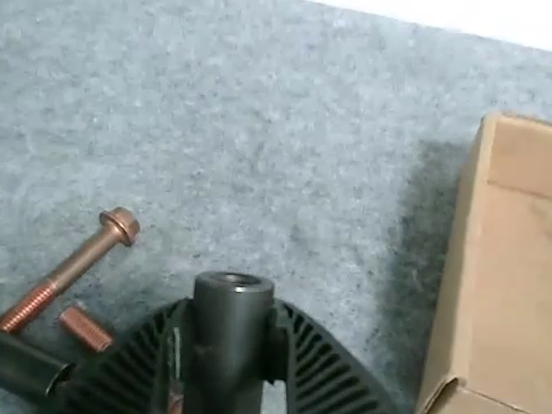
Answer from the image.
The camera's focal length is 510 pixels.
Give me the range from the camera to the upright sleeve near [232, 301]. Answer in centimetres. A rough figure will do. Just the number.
12
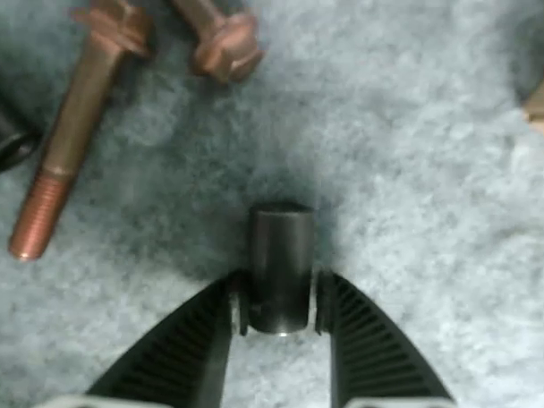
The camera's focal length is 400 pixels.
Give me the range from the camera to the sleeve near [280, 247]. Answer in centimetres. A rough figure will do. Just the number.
10
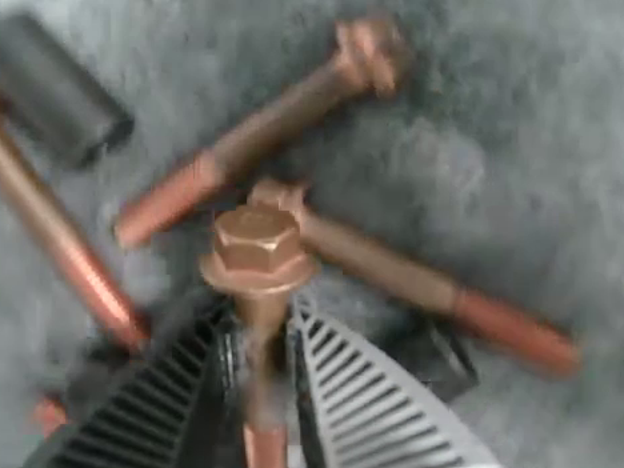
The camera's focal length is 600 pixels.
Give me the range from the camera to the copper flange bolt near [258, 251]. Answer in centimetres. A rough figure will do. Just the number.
11
